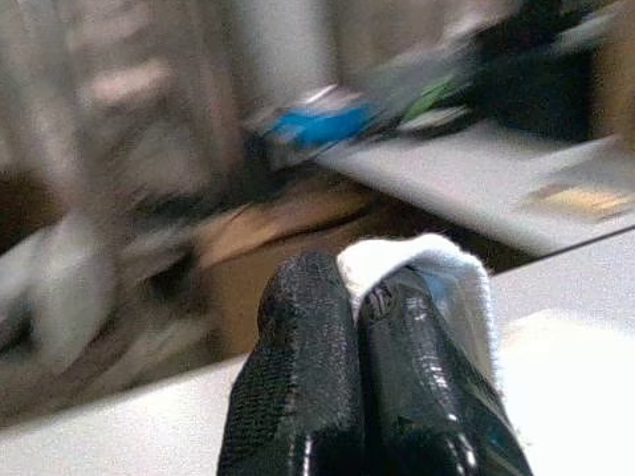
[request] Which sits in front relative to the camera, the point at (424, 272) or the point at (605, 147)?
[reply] The point at (424, 272) sits closer.
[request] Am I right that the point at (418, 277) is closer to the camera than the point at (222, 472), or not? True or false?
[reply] false
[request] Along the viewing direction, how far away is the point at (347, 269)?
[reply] Approximately 3.5in.
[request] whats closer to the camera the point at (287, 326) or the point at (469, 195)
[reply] That would be the point at (287, 326).
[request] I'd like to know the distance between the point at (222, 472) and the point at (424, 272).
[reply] They're about 1.9in apart.
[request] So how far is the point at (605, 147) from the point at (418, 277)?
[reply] Straight line: 37.9in.
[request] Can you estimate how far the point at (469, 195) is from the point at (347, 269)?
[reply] It's about 31.5in.
